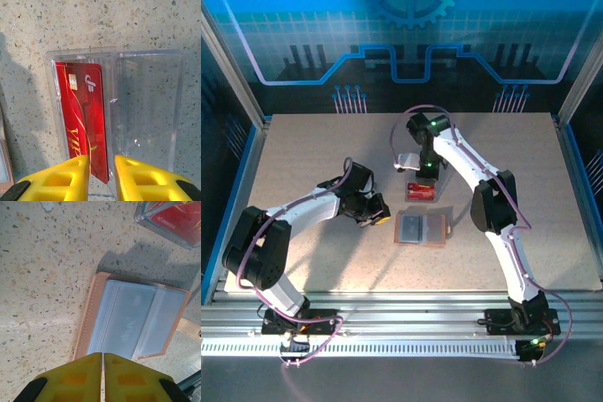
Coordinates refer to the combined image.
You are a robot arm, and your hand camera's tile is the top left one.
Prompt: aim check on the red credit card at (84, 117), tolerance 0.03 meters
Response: yes

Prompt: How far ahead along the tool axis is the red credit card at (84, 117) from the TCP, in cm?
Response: 3.0 centimeters

